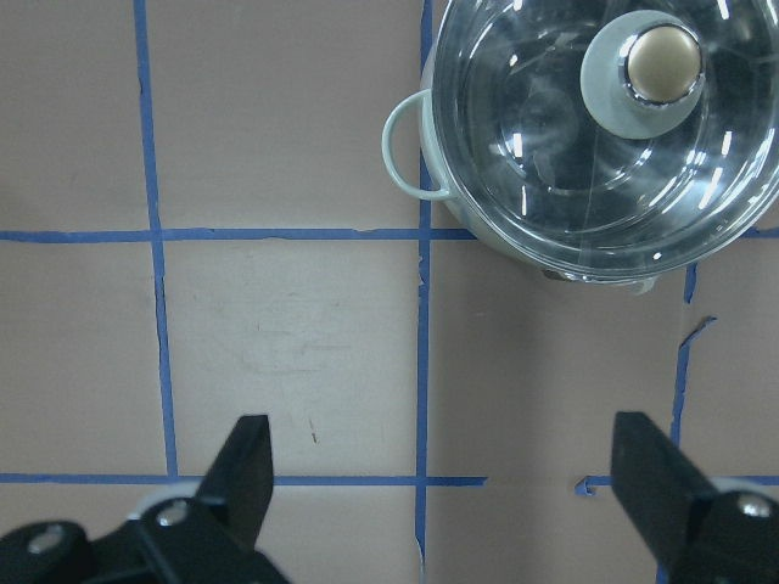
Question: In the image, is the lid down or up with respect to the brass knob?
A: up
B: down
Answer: B

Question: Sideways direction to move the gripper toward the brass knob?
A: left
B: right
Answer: B

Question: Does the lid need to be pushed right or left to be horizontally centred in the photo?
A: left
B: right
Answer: A

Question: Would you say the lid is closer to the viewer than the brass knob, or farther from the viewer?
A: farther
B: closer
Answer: A

